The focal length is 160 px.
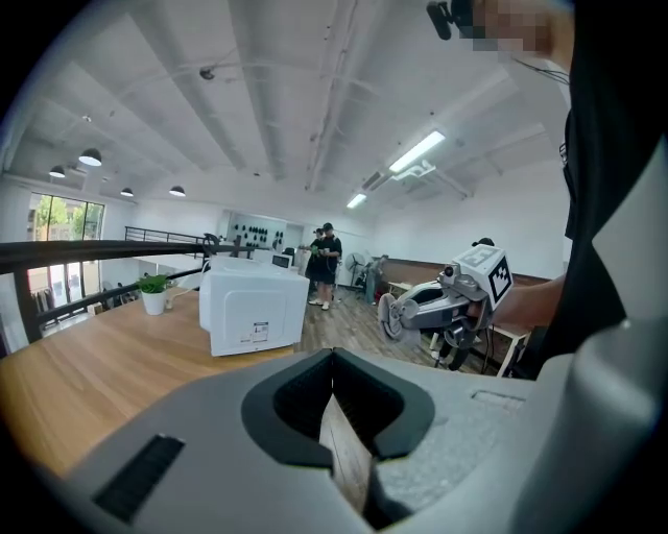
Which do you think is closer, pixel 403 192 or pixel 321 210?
pixel 403 192

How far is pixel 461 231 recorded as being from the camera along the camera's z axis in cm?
252.1

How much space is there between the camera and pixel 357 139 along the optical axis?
8.350 feet

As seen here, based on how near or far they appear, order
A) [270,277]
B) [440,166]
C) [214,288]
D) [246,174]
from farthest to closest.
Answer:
1. [246,174]
2. [440,166]
3. [270,277]
4. [214,288]

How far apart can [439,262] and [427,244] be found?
22.57 inches

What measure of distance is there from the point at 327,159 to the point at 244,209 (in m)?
3.019

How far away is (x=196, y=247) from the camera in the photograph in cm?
103.7

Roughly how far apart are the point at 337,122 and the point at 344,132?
311 millimetres

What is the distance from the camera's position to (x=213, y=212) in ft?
14.035

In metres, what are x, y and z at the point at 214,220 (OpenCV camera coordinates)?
(-3.880, -1.572, 4.330)

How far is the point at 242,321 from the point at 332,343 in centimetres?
184.7

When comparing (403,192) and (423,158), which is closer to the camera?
(423,158)

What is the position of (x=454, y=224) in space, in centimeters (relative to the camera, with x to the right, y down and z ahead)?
(242.2, -88.8, 268.3)

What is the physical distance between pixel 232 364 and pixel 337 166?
4.352 metres

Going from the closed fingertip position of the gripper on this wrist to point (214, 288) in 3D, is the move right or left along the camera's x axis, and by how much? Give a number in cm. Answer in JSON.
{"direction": "left", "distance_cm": 31.3}

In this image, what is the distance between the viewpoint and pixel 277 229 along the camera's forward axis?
4.955m

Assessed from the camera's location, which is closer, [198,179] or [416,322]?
[416,322]

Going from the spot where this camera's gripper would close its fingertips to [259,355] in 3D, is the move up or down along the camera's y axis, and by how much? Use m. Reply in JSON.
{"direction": "down", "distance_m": 0.225}

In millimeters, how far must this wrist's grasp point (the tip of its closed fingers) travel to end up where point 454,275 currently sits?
212

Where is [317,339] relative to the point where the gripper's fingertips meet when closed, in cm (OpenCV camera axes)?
(-23.0, 92.2, 196.0)

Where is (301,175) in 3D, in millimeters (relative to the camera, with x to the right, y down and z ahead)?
(-1033, -2935, 4518)

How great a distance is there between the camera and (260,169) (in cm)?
434.8

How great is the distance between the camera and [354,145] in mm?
2749

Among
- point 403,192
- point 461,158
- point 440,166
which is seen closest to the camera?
point 461,158

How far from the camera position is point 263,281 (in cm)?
43.5

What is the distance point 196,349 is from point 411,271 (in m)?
4.062

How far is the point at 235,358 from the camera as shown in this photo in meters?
0.397
